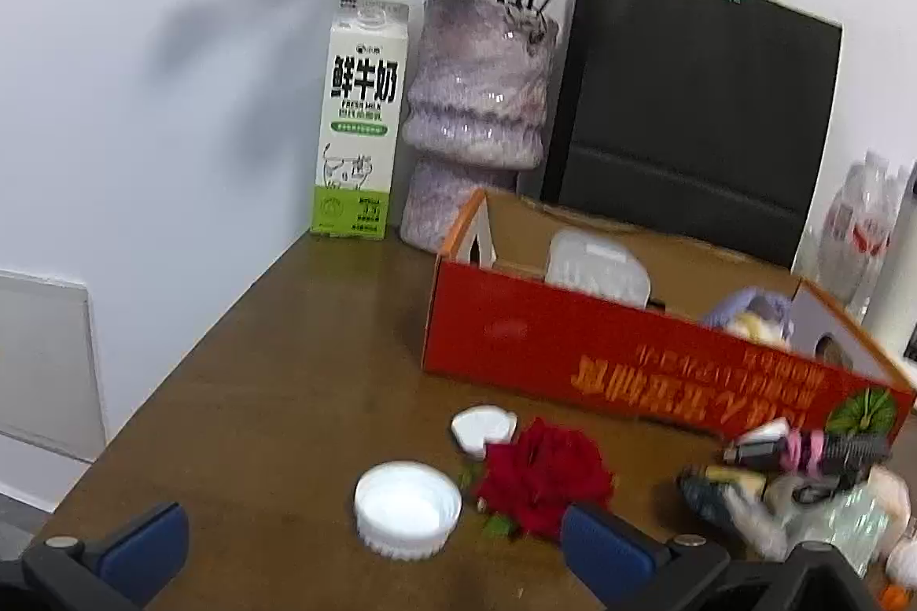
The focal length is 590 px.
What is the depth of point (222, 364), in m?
0.330
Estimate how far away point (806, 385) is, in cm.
27.7
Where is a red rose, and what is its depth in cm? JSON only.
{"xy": [544, 476], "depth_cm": 22.8}
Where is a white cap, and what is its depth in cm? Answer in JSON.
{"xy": [406, 509], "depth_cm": 22.1}
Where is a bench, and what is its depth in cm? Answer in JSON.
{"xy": [257, 386], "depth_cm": 31.4}
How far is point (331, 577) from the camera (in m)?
0.207
